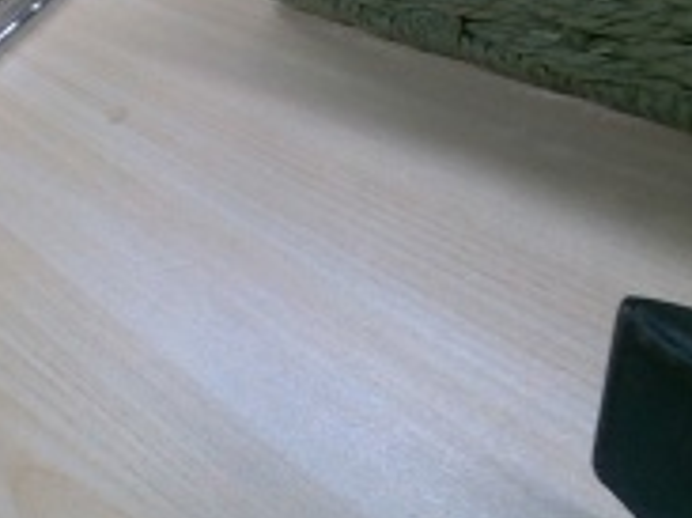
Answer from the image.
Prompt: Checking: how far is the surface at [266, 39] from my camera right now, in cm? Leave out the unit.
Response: 21.3

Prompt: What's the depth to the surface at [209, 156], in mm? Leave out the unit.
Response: 193

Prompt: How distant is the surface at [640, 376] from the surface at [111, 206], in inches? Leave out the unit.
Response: 5.2

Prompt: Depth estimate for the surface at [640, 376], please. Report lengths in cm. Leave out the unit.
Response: 9.3

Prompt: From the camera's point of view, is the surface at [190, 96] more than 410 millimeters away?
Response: no

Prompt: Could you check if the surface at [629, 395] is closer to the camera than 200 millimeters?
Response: yes

